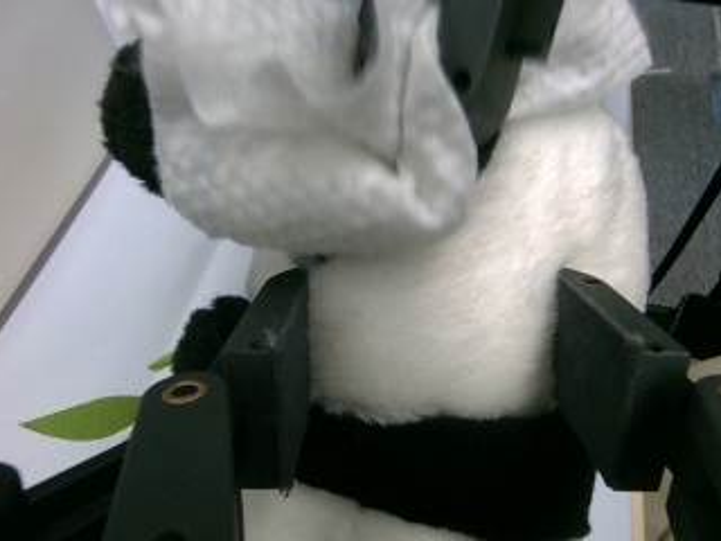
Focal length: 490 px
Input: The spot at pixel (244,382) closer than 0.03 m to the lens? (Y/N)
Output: N
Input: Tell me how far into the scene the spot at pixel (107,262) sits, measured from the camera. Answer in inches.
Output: approx. 10.6 in
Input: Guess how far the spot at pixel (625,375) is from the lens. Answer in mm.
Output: approx. 66 mm
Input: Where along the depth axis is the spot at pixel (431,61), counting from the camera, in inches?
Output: approx. 2.5 in
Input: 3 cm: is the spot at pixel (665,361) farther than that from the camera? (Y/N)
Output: Y
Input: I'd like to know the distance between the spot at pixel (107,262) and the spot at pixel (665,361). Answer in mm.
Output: approx. 272 mm
